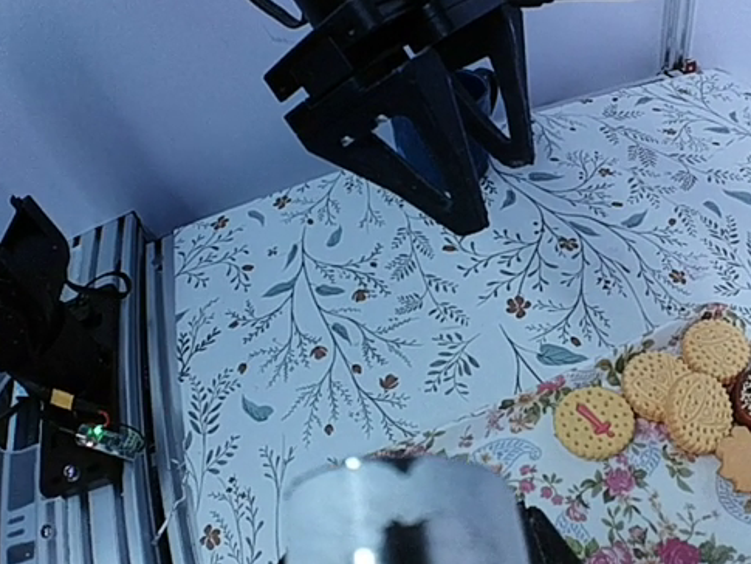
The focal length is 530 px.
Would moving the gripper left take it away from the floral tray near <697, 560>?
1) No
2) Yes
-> 2)
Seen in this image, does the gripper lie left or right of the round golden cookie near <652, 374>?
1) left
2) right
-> 1)
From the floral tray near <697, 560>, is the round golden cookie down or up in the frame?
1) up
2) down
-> 1)
